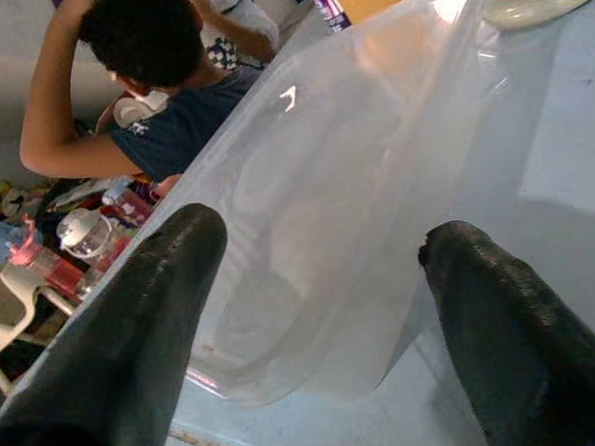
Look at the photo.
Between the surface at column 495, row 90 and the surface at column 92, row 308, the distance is 17.7 centimeters.
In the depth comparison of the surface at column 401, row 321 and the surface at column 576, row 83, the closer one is the surface at column 401, row 321.
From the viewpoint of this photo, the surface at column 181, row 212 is 9.7 centimeters away.
